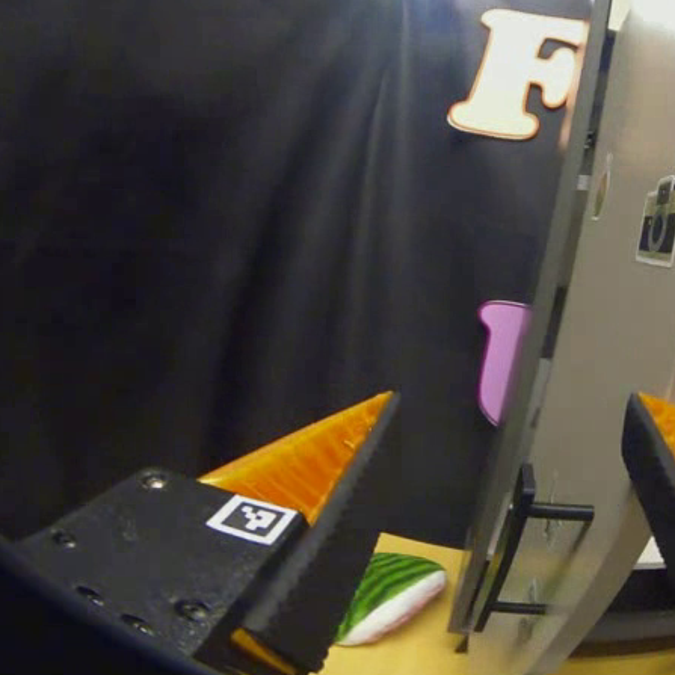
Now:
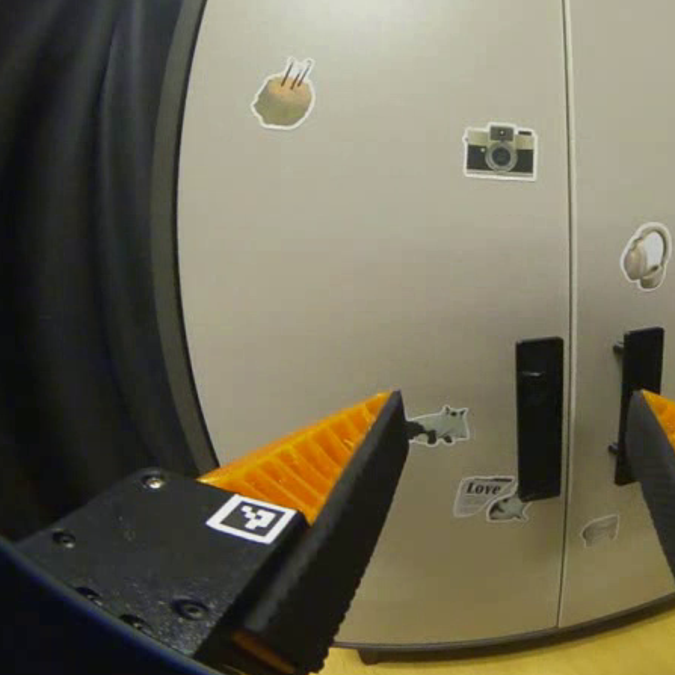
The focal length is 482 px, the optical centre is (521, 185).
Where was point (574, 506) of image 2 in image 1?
out of view
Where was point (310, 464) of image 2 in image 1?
on the gripper
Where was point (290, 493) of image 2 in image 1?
on the gripper
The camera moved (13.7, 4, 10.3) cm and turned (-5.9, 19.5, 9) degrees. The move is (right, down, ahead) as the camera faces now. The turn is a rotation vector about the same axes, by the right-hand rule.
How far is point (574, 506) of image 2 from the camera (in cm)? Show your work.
Match in image 1: out of view, so can't triangulate
Depth by eye ~ 25.6 cm
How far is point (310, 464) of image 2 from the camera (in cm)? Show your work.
Match in image 1: it moves with the camera, so can't triangulate
Depth by eye ~ 9.4 cm
